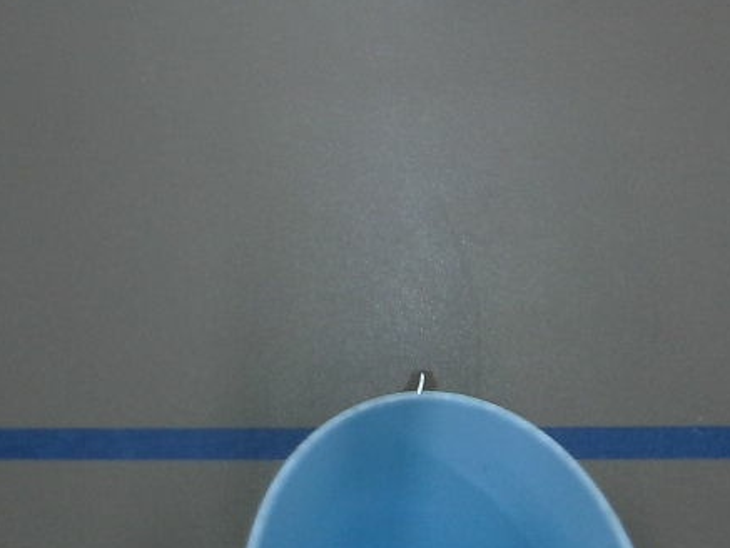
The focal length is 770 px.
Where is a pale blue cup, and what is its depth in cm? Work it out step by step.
Position in the image: (430, 493)
Edges: (268, 493), (600, 493)
Span in the image = 600 − 268 = 332 px
Real span ≈ 6.5 cm
Distance = focal length × real span ÷ span in the image = 770 × 6.5 ÷ 332 = 15.1 cm
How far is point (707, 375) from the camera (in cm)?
24.2
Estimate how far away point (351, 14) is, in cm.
37.0
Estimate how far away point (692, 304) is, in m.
0.259
